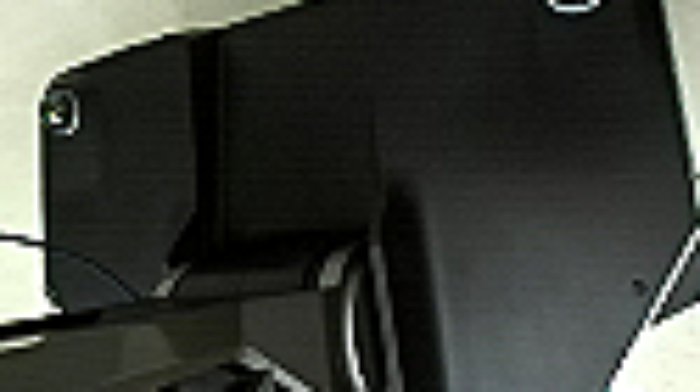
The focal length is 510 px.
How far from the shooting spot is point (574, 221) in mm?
376

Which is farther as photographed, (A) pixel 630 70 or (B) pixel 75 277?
(B) pixel 75 277

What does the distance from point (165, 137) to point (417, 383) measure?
34.5 centimetres

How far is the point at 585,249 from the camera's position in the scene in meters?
0.37

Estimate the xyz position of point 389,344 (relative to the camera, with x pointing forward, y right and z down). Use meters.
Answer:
(0.375, 0.029, 0.109)

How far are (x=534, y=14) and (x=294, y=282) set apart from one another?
274mm

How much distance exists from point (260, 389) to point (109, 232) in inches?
18.90

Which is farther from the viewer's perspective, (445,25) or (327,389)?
(445,25)

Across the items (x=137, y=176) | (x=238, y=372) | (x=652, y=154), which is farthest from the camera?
(x=137, y=176)

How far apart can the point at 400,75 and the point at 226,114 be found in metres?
0.21

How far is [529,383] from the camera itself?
378mm

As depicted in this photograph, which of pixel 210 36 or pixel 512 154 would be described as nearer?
pixel 512 154

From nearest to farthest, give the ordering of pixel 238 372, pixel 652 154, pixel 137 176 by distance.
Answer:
pixel 238 372 < pixel 652 154 < pixel 137 176

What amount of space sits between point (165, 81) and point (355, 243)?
0.28 metres

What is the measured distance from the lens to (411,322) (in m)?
0.40

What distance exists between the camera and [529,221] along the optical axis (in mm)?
385

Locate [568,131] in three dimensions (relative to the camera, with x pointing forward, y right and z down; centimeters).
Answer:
(37.9, 16.6, -4.9)

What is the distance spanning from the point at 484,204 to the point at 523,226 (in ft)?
0.11

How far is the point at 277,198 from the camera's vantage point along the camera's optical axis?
0.50m

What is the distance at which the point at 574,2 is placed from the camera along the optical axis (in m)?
0.37

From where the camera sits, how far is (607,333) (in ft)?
1.20

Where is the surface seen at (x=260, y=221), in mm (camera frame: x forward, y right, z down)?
(510, -89, 25)

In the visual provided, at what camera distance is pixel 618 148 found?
14.47 inches
